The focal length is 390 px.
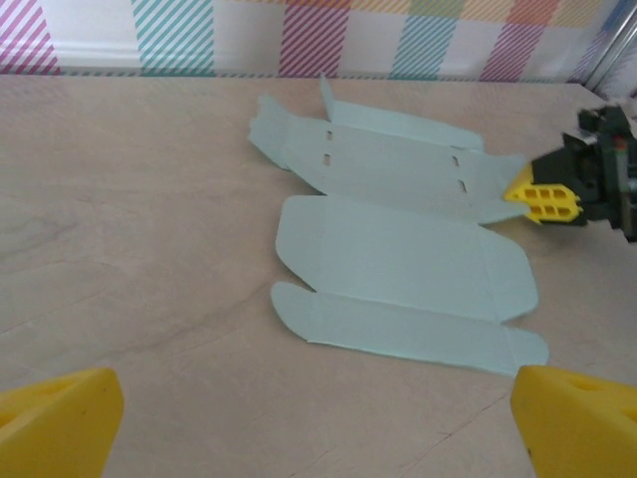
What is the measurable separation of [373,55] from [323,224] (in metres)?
0.349

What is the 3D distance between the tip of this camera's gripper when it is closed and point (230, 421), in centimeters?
14.8

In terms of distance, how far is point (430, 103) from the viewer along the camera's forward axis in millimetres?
538

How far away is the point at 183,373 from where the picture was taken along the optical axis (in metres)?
0.230

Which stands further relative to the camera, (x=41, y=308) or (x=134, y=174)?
(x=134, y=174)

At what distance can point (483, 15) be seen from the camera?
575 mm

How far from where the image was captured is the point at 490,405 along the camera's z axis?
0.248 metres

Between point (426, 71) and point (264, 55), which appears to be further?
point (426, 71)

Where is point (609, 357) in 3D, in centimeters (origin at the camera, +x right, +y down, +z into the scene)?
(22.3, 8.8, 29.1)

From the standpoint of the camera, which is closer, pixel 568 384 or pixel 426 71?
pixel 568 384

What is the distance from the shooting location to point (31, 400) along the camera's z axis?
74 mm

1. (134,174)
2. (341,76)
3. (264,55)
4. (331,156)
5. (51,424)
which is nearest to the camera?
(51,424)

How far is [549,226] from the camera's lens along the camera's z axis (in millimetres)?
389

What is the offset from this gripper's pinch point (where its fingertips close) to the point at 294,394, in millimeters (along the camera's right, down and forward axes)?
(-12, 57, 140)

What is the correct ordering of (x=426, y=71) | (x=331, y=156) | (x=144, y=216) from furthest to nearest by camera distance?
(x=426, y=71)
(x=331, y=156)
(x=144, y=216)

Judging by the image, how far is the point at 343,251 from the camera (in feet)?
1.046

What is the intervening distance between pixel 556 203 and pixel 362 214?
0.565 feet

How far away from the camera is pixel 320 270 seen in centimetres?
30.1

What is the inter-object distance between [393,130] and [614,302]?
0.280 meters

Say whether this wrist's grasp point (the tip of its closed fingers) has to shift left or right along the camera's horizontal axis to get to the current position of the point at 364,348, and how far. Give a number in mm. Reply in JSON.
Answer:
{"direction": "right", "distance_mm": 34}

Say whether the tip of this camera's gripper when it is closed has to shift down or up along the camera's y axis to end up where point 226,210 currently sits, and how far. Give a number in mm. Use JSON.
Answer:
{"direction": "up", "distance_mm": 60}

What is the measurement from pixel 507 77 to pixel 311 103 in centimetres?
40.8

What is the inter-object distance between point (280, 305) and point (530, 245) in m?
0.248

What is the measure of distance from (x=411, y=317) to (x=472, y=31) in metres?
0.509

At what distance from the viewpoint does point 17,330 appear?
0.231 metres

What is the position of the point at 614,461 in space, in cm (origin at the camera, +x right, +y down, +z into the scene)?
(5.0, 3.6, 6.4)

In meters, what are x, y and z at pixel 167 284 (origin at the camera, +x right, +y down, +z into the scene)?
(-0.100, 0.030, 0.270)
